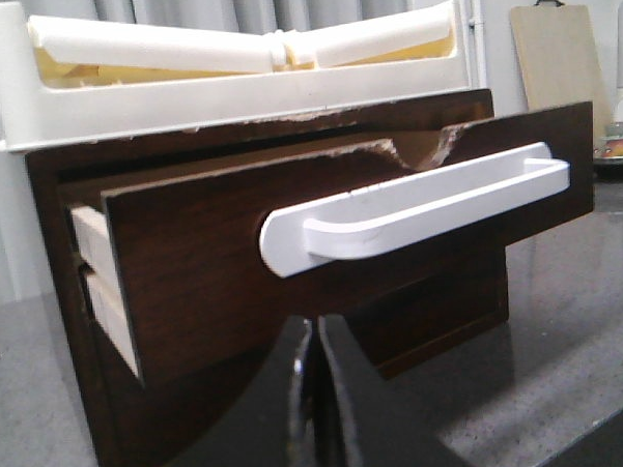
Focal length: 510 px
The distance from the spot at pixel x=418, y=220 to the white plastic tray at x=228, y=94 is 15.0 cm.
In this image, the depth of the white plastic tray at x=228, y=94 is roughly 30.6 cm.
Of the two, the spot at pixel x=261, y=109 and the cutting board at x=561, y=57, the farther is the cutting board at x=561, y=57.
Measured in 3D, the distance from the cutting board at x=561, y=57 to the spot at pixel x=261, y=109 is 129.4 cm.
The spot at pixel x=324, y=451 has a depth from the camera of 8.6 cm.
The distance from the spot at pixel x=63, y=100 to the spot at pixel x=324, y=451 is 24.1 cm.
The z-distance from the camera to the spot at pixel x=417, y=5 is 108.2 cm.
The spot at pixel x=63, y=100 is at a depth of 26.1 cm.
